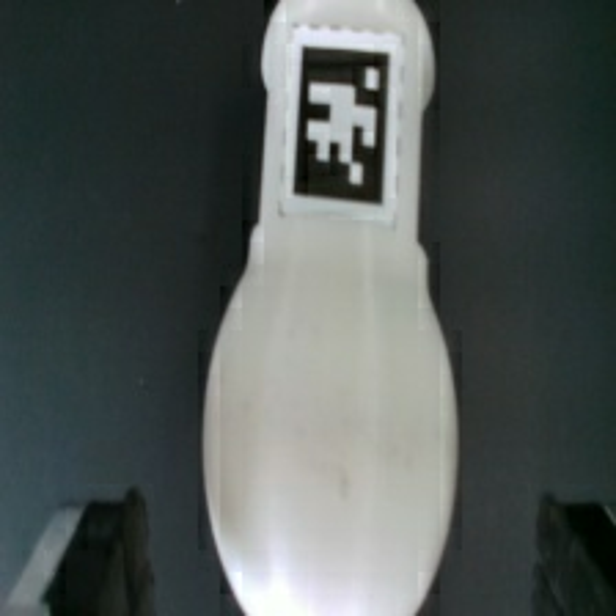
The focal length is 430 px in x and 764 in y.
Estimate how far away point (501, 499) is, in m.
0.141
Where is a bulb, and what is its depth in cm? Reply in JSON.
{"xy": [331, 438], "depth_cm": 8.3}
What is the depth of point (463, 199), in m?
0.140
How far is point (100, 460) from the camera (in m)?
0.136
